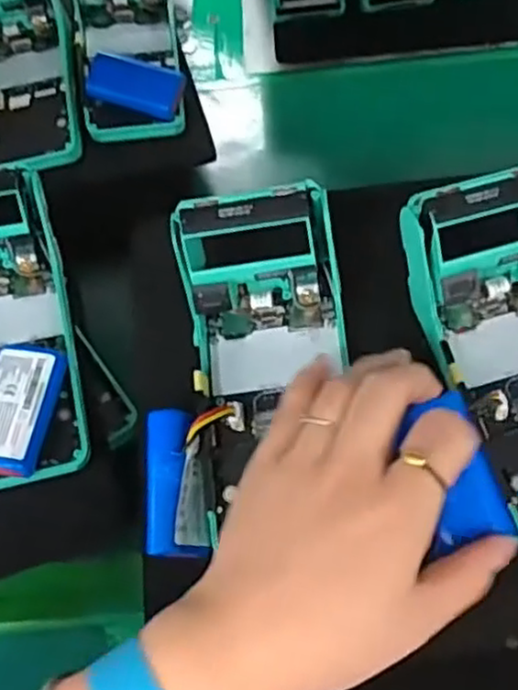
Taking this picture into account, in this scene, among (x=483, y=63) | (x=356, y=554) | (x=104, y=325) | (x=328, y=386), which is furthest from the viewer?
(x=483, y=63)

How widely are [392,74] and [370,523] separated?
1.768 feet

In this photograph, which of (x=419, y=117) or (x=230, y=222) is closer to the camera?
(x=230, y=222)

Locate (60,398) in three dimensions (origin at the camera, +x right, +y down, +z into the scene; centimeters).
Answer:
(-10.6, 2.9, 38.3)

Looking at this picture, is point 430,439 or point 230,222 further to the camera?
point 230,222

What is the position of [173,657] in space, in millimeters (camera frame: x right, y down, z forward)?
(-29, 109, 244)

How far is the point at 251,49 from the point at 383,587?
2.082 feet

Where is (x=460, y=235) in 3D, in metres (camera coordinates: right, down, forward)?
(0.093, -0.050, 0.319)

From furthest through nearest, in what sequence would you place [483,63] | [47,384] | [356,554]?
[483,63]
[47,384]
[356,554]

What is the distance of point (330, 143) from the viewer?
0.698 metres

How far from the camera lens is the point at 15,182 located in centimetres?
39.1

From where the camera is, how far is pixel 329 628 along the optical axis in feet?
0.807

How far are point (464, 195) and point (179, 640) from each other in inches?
8.78

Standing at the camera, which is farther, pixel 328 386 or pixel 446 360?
pixel 446 360

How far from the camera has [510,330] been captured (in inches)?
13.72

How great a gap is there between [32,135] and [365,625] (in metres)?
0.462

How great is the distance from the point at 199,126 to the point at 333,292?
27.7 cm

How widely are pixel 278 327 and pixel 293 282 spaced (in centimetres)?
3.0

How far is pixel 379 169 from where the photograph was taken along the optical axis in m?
0.715

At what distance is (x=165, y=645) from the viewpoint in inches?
9.74

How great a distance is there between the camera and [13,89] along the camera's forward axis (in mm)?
568

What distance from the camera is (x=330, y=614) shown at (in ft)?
0.805

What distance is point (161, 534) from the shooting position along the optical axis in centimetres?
31.8
